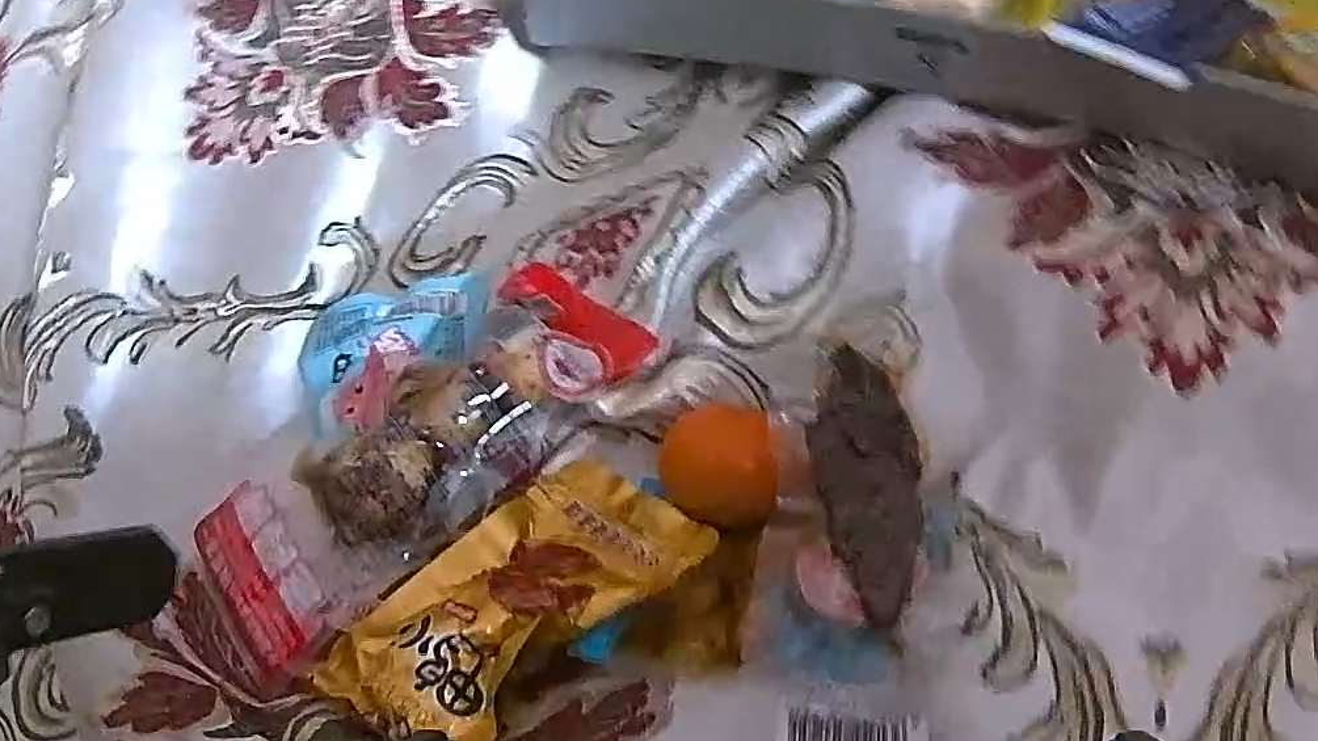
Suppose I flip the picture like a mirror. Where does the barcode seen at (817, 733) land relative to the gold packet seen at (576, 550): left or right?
Left.
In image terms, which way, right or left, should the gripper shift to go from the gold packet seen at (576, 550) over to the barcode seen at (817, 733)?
Right.
